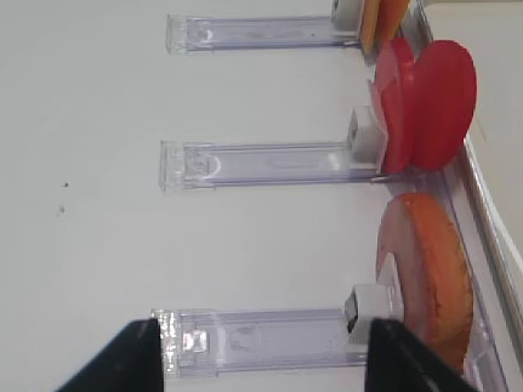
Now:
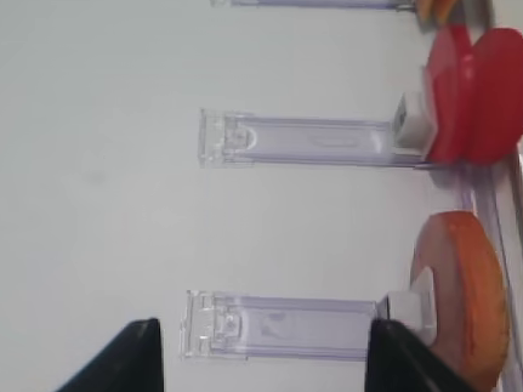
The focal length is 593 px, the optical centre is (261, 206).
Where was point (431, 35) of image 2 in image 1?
[375, 64]
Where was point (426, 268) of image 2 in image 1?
[388, 255]
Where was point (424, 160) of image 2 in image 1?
[379, 173]
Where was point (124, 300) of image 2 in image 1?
[87, 324]
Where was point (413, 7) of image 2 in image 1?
[357, 43]
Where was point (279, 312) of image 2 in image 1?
[248, 324]
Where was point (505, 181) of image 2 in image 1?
[460, 188]
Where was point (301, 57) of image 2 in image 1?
[256, 91]
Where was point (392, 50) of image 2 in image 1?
[341, 81]
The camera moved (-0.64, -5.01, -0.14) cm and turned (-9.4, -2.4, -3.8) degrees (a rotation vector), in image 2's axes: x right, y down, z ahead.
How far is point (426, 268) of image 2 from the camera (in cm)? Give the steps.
Match in image 1: (388, 255)
Lens distortion: small
Corrected for the turn = (388, 255) rotated by (9.4, 2.4, 3.8) degrees = (414, 167)
Disparity in y = 167 - 268 = -101 px
Pixels from centre = 167 - 206 = -39 px
Depth = (focal length * move down - pixels from centre * move ahead) / disparity = (593 * (-5.01) - (-39) * (-0.14)) / (-101) = (-2970.93 - 5.46) / (-101) = -2976.39 / (-101) = 29.5 cm
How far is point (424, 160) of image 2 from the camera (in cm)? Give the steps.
Match in image 1: (379, 173)
Lens distortion: small
Corrected for the turn = (379, 173) rotated by (9.4, 2.4, 3.8) degrees = (413, 82)
Disparity in y = 82 - 160 = -78 px
Pixels from centre = 82 - 206 = -124 px
Depth = (focal length * move down - pixels from centre * move ahead) / disparity = (593 * (-5.01) - (-124) * (-0.14)) / (-78) = (-2970.93 - 17.36) / (-78) = -2988.29 / (-78) = 38.3 cm
